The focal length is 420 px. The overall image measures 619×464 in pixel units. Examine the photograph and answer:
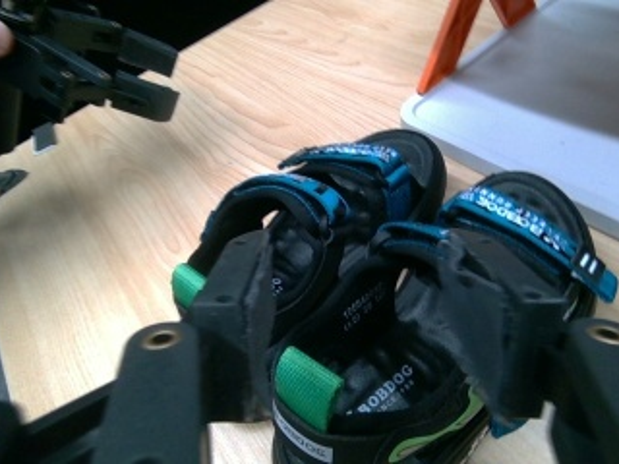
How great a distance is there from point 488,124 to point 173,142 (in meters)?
0.262

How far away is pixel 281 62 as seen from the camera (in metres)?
0.422

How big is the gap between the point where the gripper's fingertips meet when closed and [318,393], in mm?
53

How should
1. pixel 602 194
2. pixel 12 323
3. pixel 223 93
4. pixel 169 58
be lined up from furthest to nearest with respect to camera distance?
1. pixel 223 93
2. pixel 169 58
3. pixel 12 323
4. pixel 602 194

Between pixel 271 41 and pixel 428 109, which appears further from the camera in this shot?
pixel 271 41

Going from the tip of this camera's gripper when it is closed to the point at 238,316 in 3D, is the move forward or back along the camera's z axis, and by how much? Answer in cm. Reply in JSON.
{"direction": "back", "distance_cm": 4.1}

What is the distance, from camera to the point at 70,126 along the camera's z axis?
0.440 metres

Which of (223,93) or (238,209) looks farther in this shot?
(223,93)

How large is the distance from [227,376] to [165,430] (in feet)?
0.076

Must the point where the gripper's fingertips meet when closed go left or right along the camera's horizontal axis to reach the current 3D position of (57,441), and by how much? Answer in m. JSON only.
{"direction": "left", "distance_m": 0.049}

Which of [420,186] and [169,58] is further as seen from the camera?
[169,58]

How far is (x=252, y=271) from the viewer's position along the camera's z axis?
0.082 metres

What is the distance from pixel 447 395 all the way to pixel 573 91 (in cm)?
25.6

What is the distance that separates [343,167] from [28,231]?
0.289m

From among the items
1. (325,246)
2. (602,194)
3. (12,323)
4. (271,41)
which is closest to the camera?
(325,246)

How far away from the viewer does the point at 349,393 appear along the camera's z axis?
0.142m

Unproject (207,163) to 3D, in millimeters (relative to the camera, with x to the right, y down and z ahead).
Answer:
(-83, -56, 347)

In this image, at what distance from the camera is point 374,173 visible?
195mm

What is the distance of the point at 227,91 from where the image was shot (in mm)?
411

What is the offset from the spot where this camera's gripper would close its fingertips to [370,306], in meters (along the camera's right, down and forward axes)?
(0.010, 0.022, 0.045)

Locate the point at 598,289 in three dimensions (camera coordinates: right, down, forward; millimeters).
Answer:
(119, 23, 167)

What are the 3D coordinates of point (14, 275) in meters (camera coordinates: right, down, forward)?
(-0.219, 0.032, 0.319)

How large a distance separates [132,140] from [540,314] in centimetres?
39.8

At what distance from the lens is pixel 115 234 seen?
320 millimetres

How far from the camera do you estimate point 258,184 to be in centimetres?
19.0

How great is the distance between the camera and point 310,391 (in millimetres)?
138

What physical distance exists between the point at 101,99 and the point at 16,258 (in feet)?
0.497
